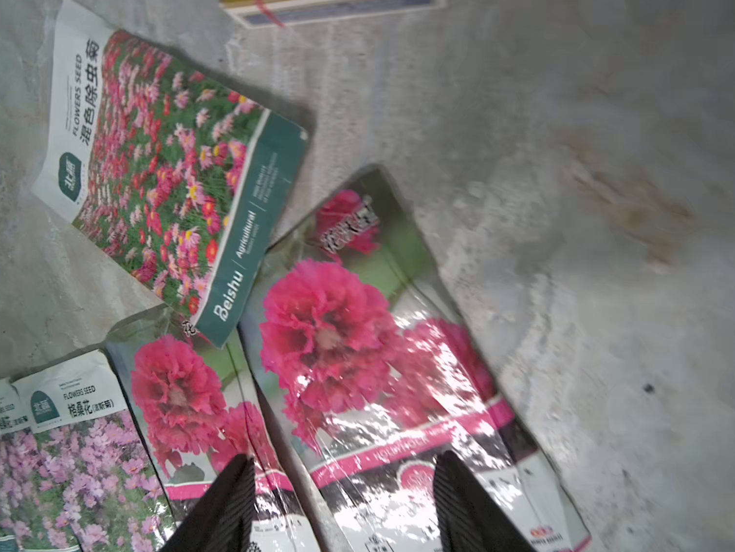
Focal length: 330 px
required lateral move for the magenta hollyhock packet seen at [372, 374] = Right.
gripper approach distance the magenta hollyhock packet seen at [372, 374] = 5.9 centimeters.
